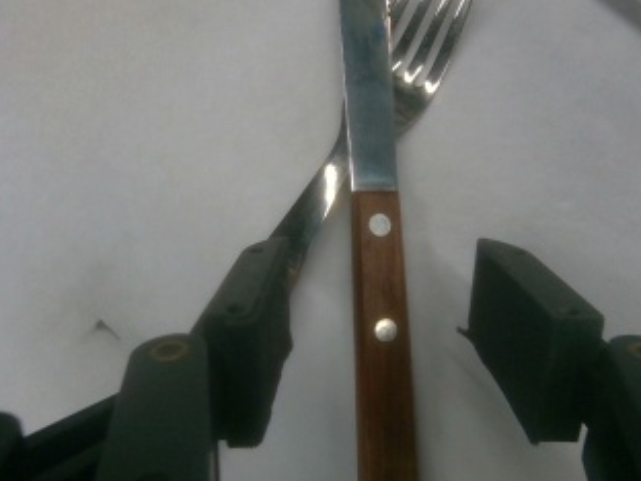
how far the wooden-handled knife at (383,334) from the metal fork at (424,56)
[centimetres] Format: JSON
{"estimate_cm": 8.5}

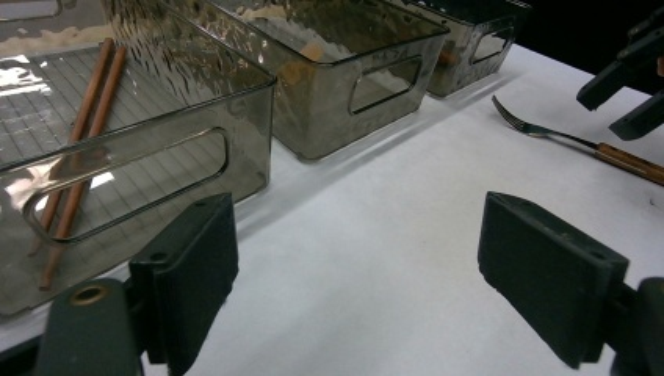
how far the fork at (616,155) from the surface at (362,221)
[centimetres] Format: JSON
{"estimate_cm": 25.5}

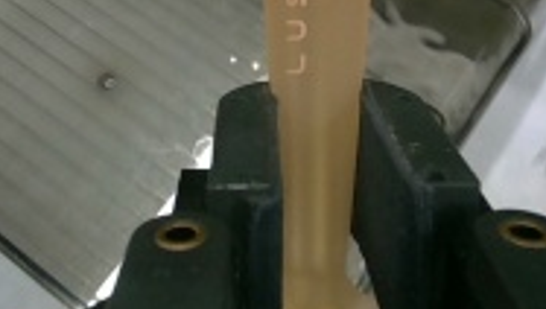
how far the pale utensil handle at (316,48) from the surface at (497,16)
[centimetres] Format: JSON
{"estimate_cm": 14.7}

